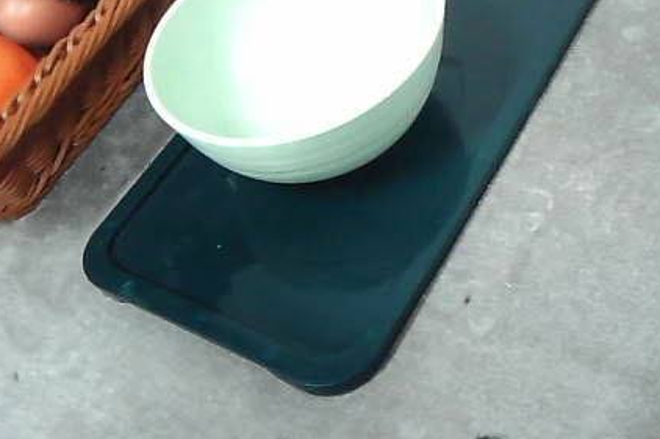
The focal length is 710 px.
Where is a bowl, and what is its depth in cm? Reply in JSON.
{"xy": [293, 61], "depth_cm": 35.4}
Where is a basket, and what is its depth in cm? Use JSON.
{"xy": [11, 163], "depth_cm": 33.7}
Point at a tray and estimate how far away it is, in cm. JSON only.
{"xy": [302, 278], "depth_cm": 30.8}
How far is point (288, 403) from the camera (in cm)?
28.3
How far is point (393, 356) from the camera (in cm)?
28.4
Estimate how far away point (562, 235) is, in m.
0.29
